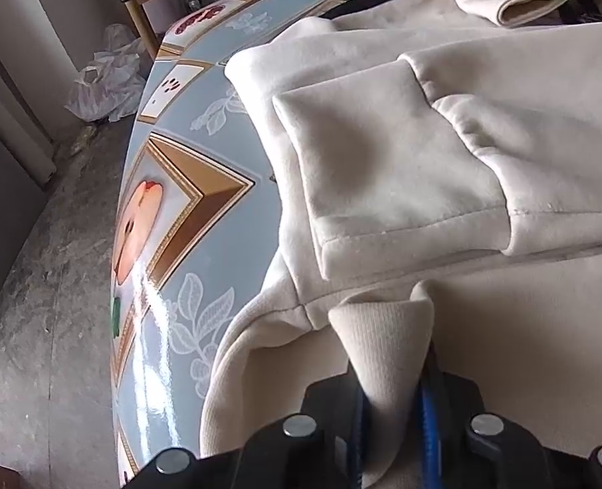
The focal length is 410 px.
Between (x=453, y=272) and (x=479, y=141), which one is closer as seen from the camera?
(x=453, y=272)

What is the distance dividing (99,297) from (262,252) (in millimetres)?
836

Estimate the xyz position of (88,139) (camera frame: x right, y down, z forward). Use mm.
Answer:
(-783, -366, 1298)

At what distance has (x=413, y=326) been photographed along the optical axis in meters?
0.092

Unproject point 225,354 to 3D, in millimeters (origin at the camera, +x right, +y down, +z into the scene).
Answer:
(-26, 36, 131)

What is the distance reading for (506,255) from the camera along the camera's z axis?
0.393 feet

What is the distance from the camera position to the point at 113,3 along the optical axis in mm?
1365

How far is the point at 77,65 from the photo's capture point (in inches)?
48.16

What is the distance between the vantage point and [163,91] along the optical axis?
317mm

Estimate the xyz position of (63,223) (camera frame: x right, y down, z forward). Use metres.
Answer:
(-0.718, -0.062, 1.072)

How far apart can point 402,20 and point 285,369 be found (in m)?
0.252

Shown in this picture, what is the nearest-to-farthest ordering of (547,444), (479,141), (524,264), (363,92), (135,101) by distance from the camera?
1. (547,444)
2. (524,264)
3. (479,141)
4. (363,92)
5. (135,101)

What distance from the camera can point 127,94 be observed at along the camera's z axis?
4.228 feet

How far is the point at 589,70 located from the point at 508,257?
0.149 metres

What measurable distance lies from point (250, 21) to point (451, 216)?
31.2 cm

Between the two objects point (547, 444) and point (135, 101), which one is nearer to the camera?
point (547, 444)

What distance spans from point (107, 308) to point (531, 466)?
36.29 inches

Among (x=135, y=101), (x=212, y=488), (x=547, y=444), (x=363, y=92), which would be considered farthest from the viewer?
(x=135, y=101)

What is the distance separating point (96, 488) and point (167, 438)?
0.704 m

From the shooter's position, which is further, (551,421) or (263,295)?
(263,295)

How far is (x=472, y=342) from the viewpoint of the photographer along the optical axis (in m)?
0.112

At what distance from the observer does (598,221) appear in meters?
0.110

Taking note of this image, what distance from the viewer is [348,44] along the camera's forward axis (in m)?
0.223
